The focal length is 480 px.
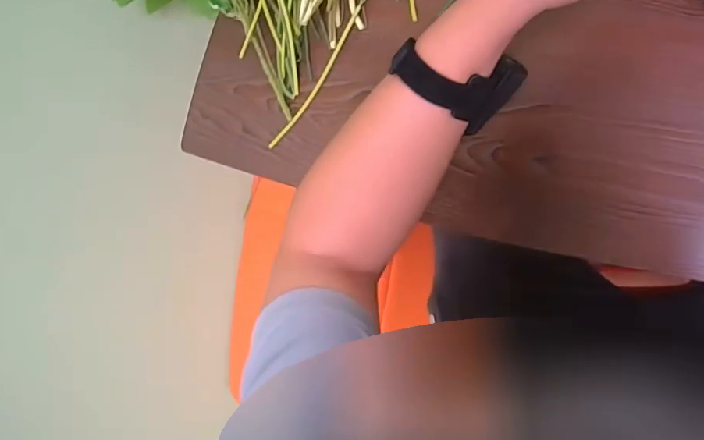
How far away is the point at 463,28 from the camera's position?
279 millimetres

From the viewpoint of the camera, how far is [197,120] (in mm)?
704

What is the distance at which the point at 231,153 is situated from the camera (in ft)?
2.146

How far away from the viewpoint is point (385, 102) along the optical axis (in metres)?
0.322

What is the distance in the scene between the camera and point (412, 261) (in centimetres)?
95.1

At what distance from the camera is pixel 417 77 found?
1.014 ft

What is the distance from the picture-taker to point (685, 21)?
1.070 ft

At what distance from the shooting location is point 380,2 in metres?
0.513

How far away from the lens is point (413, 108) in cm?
31.4
